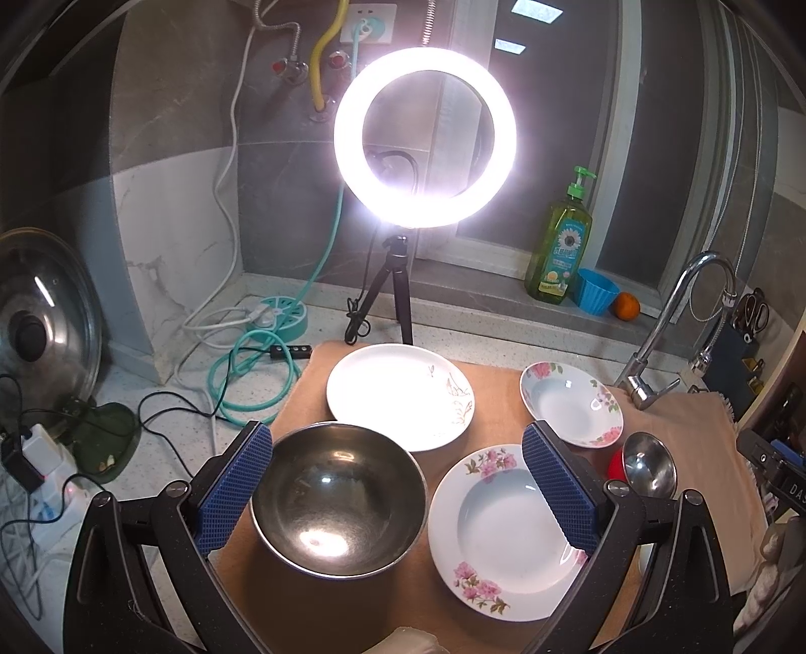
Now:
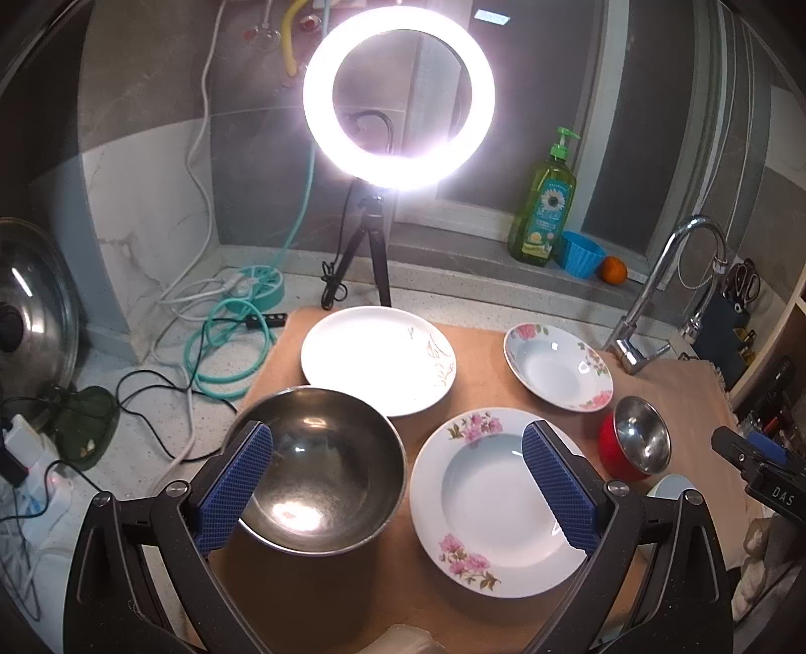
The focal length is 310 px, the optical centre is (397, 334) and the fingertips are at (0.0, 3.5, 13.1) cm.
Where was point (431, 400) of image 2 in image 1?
[450, 437]
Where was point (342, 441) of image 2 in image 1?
[366, 474]
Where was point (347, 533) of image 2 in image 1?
[367, 559]
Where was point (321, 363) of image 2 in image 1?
[346, 399]
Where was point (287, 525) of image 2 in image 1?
[312, 551]
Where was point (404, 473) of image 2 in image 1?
[425, 505]
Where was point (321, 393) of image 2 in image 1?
[346, 428]
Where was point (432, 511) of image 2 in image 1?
[448, 541]
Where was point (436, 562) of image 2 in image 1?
[450, 588]
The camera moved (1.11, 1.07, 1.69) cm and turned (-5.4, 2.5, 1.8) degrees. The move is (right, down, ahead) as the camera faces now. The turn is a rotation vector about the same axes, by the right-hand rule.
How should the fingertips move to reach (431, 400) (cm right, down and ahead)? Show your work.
In image 1: (450, 437)
Lens distortion: small
With the camera's turn undone = (450, 437) rotated by (5.4, -2.5, -1.8) degrees = (438, 403)
Parallax in x = 438 - 431 = 7 px, too small to triangulate
Depth ≈ 31.7 cm
Right of the camera ≈ 3.6 cm
Down from the camera ≈ 6.9 cm
Offset = (right, down, depth) - fingertips = (3.6, 6.9, 31.7) - (0.0, 3.5, 13.1) = (3.6, 3.4, 18.6) cm
If I closed now, would that point be between the fingertips? no
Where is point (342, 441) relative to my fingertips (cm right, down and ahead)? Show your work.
In image 1: (366, 474)
Lens distortion: too large to triangulate
Depth ≈ 25.3 cm
Right of the camera ≈ -4.7 cm
Down from the camera ≈ 9.3 cm
Offset = (right, down, depth) - fingertips = (-4.7, 9.3, 25.3) - (0.0, 3.5, 13.1) = (-4.7, 5.8, 12.2) cm
If I closed now, would that point be between the fingertips? no
